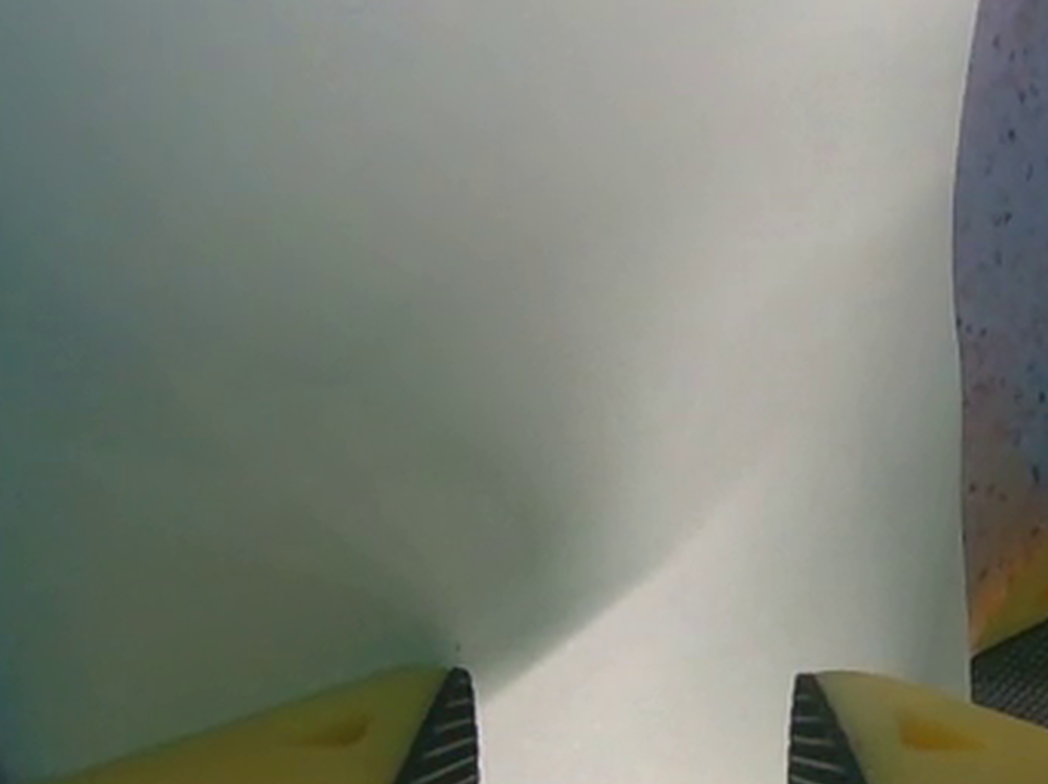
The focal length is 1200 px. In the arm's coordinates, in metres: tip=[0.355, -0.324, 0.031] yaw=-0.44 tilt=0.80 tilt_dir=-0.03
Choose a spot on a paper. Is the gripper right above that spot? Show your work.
Paper: pixel (433, 105)
Spot straight below the gripper: (514, 659)
Error right in the image ≈ -0.008 m
Error up in the image ≈ 0.048 m
Image right, in the arm's axes = (cos(yaw), sin(yaw)) = (cos(-0.44), sin(-0.44)) = (0.905, -0.426)
Image up, in the arm's axes = (-sin(yaw), cos(yaw)) = (0.426, 0.905)
Move = error right × image right + error up × image up = -0.008 × (0.905, -0.426) + 0.048 × (0.426, 0.905) = (0.013, 0.047) m
New position = tip + move = (0.355, -0.324) + (0.013, 0.047) = (0.368, -0.277) m
Distance to move = √(0.013² + 0.047²) = 0.049 m
Lined up (within 0.02 m)? 0.049 ≥ 0.02, so no
